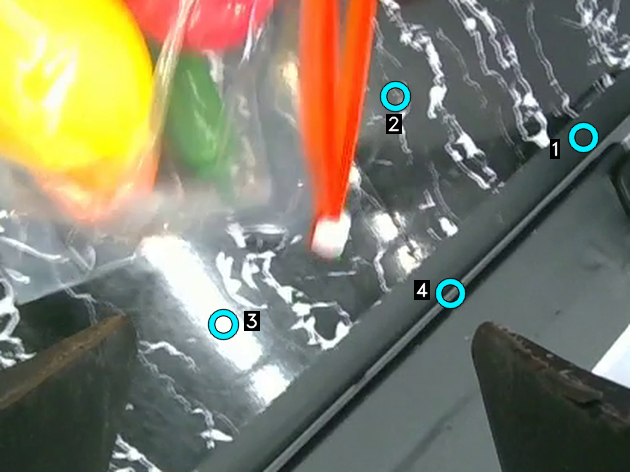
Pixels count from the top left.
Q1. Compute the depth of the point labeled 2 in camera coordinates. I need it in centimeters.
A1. 36.9 cm

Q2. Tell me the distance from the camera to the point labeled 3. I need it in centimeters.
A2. 32.0 cm

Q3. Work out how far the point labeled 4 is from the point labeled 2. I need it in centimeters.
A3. 13.3 cm

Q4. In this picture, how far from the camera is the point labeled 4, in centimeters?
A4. 39.3 cm

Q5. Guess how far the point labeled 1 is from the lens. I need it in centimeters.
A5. 44.7 cm

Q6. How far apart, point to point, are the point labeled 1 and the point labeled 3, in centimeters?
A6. 30.7 cm

